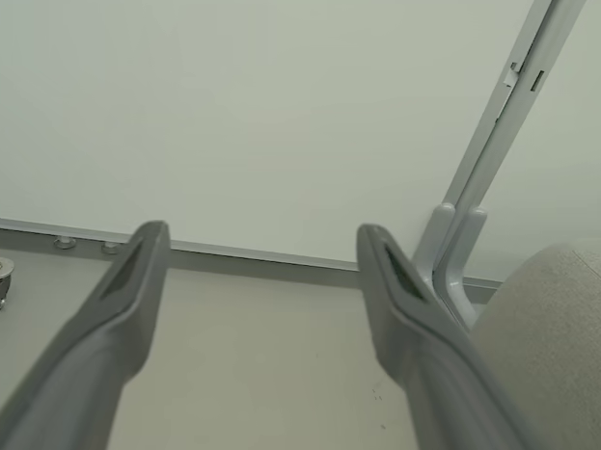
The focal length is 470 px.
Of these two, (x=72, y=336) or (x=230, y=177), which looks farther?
(x=230, y=177)

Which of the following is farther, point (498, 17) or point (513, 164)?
point (513, 164)

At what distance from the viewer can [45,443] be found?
58mm

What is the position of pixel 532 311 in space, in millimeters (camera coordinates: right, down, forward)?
(304, 113, 656)

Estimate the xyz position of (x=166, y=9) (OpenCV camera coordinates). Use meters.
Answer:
(-0.185, -0.302, 0.633)

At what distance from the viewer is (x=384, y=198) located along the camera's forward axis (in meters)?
0.874

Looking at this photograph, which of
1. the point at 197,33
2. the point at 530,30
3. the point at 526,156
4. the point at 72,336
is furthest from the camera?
the point at 526,156

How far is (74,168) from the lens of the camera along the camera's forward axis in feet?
2.402

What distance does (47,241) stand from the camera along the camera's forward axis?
2.828 feet

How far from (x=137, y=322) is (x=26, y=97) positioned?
28.39 inches

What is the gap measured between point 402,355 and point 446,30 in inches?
29.29

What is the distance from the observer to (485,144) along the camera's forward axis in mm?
854

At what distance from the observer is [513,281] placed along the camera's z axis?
71.0cm

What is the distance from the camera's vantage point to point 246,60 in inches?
27.32

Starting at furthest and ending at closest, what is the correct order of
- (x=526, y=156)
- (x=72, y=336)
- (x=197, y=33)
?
(x=526, y=156), (x=197, y=33), (x=72, y=336)

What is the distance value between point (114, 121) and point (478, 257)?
739mm

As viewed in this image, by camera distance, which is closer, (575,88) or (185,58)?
(185,58)

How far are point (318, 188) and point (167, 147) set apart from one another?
26.9cm

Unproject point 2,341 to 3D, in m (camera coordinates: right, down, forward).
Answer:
(-0.438, 0.173, 0.655)

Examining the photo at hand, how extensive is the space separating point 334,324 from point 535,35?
58.3 centimetres

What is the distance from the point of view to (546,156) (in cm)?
88.3

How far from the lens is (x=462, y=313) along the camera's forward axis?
3.004 feet

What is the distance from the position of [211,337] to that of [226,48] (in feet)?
1.510
